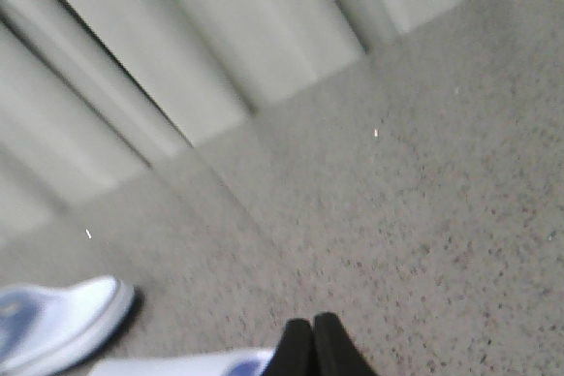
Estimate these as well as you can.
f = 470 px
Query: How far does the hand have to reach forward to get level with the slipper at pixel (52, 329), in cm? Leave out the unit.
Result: 22.2
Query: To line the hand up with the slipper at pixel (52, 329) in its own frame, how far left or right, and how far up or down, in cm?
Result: left 20.0 and down 13.6
